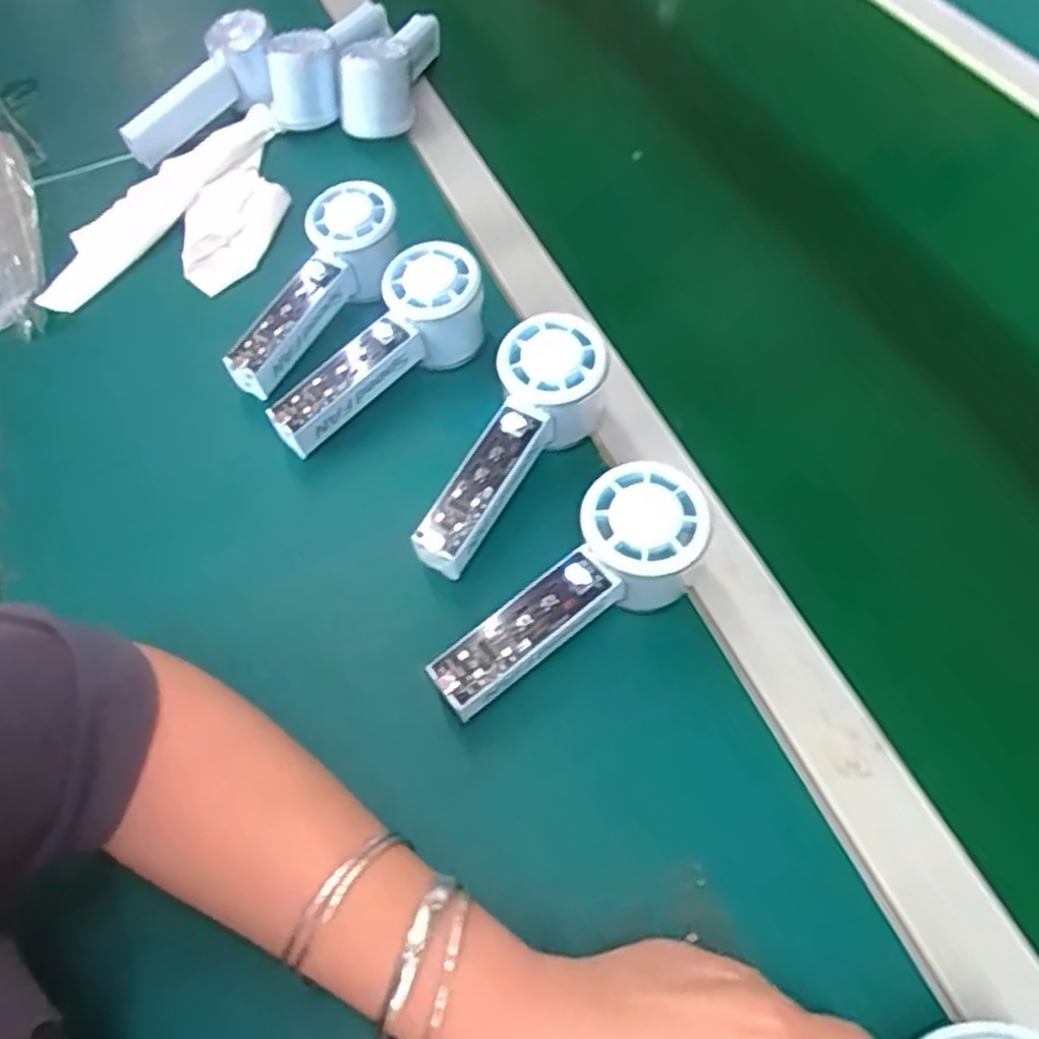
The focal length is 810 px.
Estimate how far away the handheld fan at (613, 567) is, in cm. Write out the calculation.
Edges: (687, 476), (464, 722)
True span ≈ 16.3 cm
Apparent span = √((687 - 464)² + (722 - 476)²) = 332 px
Depth = focal length × true span / apparent span = 810 × 16.3 / 332 = 39.8 cm
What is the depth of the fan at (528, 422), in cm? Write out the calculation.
Edges: (574, 315), (452, 580)
True span ≈ 16.2 cm
Apparent span = √((574 - 452)² + (580 - 315)²) = 292 px
Depth = focal length × true span / apparent span = 810 × 16.2 / 292 = 44.9 cm
